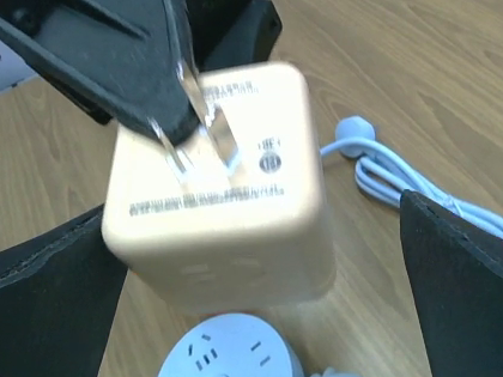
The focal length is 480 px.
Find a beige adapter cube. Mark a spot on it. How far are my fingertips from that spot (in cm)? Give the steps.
Where the fingertips would meet: at (266, 205), depth: about 14.9 cm
Beige adapter cube: at (220, 237), depth: about 11.3 cm
Forward = object depth - fingertip depth = 11.3 - 14.9 = -3.6 cm
Right of the fingertips: about -1.0 cm
Down from the fingertips: about 0.3 cm
Straight-line distance = sqrt(forward^2 + right^2 + down^2) = sqrt((-3.6)^2 + (-1.0)^2 + 0.3^2) = 3.7 cm
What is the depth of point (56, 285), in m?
0.10
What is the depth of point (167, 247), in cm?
11.5
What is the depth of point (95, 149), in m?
0.53
